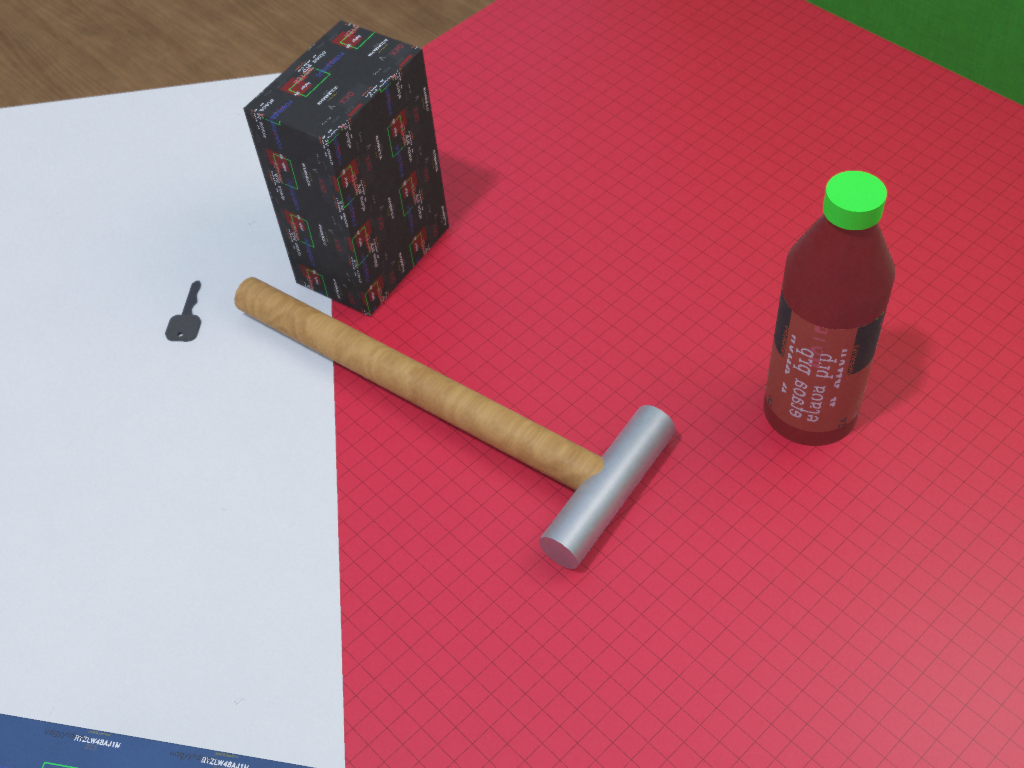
<question>Along the viewing direction, how far away is the key @ (186, 319)?</question>
<answer>Approximately 84.2 cm.</answer>
<question>How far is the hammer @ (484, 419) from me, looking through this camera?</question>
<answer>Approximately 74.7 cm.</answer>
<question>Depth reading at point (637, 481)?</question>
<answer>Approximately 72.3 cm.</answer>
<question>How much distance separates the camera from the box @ (352, 164)?</question>
<answer>Approximately 74.4 cm.</answer>
<question>If I drew a straight line from the key @ (186, 319) to the bottle @ (830, 315), how long would it be?</question>
<answer>Approximately 43.8 cm.</answer>
<question>Determine whether point (547, 558) is positioned at a distance of less than 40 cm from the camera. (Y/N)</question>
<answer>N.</answer>
